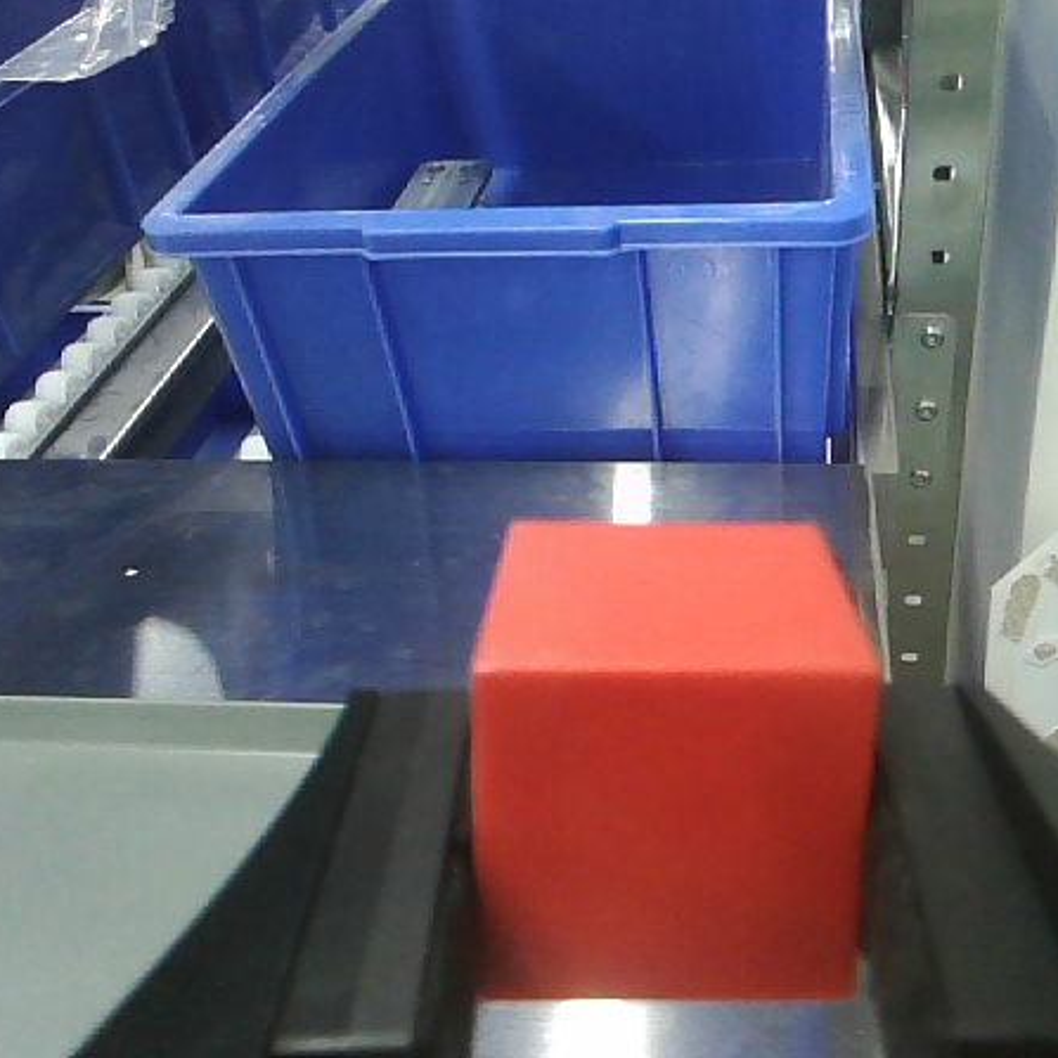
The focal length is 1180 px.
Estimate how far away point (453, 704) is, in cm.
11.2
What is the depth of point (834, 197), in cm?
52.0
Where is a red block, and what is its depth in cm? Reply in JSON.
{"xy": [671, 751], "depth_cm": 9.4}
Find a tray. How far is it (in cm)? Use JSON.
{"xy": [100, 857], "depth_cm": 38.2}
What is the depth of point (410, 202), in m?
0.847
